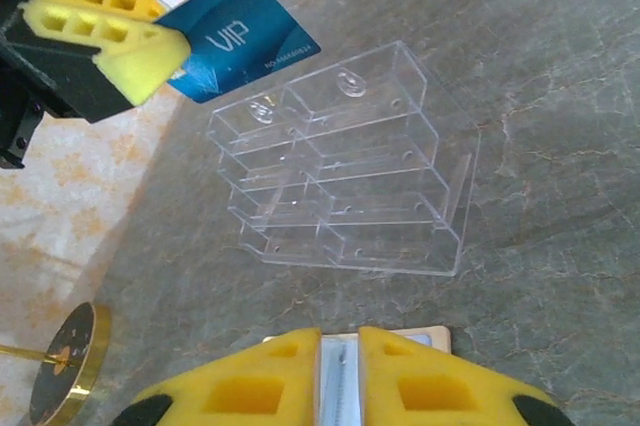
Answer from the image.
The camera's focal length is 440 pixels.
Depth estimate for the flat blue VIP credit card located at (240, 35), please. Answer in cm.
20 cm.
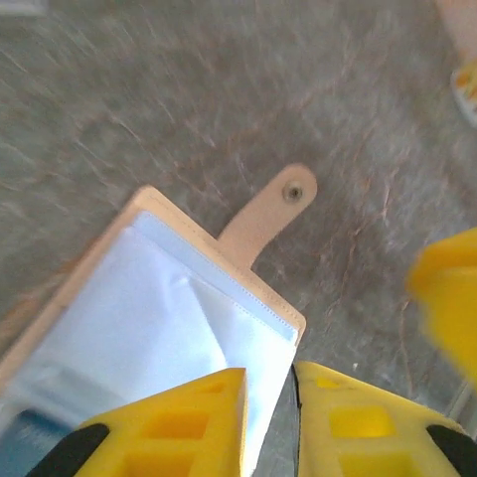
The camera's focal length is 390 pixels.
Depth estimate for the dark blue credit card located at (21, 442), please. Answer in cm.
11 cm.
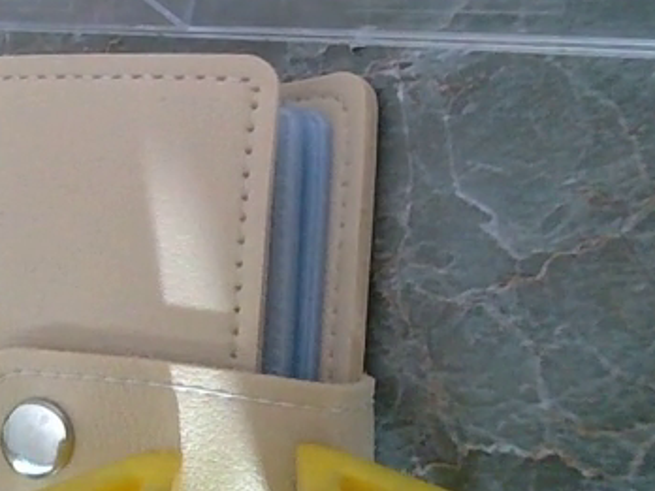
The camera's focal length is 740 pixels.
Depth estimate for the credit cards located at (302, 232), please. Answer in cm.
10 cm.
